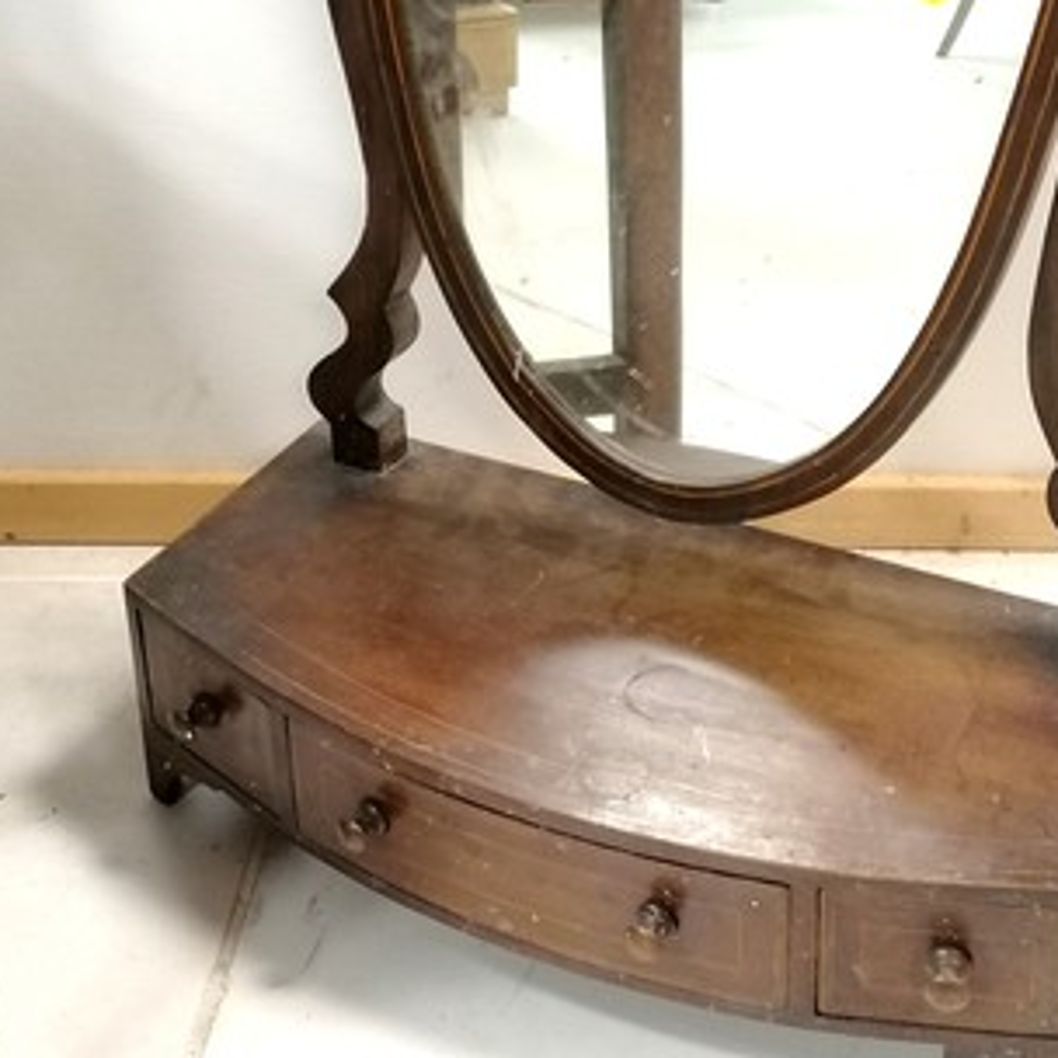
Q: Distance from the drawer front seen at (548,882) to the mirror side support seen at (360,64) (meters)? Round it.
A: 0.3 metres
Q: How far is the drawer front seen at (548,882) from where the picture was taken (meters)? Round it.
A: 1.2 metres
